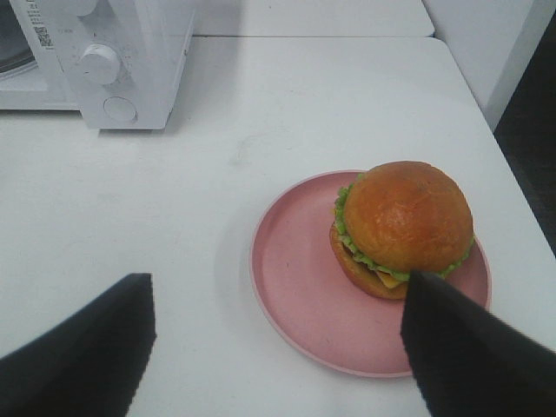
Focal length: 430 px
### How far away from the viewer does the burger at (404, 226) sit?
32.9 centimetres

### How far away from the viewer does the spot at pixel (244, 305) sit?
38.5 centimetres

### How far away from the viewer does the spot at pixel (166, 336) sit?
36.6 centimetres

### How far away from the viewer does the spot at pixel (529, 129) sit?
167.8 centimetres

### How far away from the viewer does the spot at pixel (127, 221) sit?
44.8 centimetres

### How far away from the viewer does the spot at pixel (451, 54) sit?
68.1 centimetres

